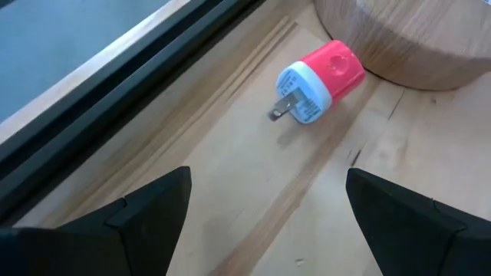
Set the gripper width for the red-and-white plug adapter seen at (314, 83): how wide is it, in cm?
Approx. 2.7 cm
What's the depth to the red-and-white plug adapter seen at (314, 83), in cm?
Approx. 11.7 cm
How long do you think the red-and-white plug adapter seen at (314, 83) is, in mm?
Approx. 53 mm
